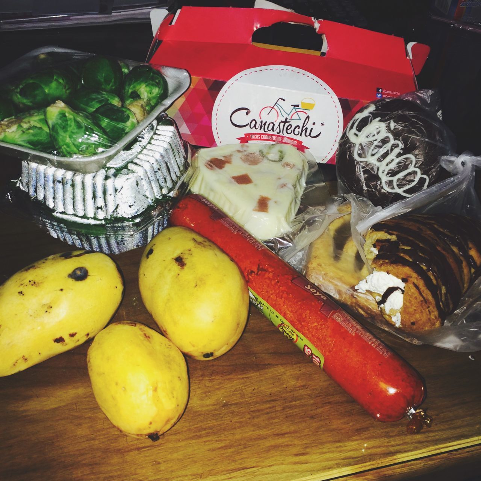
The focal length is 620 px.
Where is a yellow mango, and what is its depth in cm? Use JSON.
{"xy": [193, 293], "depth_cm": 41.3}
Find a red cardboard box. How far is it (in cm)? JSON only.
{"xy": [278, 78], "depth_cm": 54.6}
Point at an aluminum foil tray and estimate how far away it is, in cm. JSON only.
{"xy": [111, 193], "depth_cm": 44.6}
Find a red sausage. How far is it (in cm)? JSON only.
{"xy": [310, 317], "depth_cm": 43.5}
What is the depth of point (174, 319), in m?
0.414
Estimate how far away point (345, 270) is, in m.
0.483
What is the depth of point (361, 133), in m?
0.510
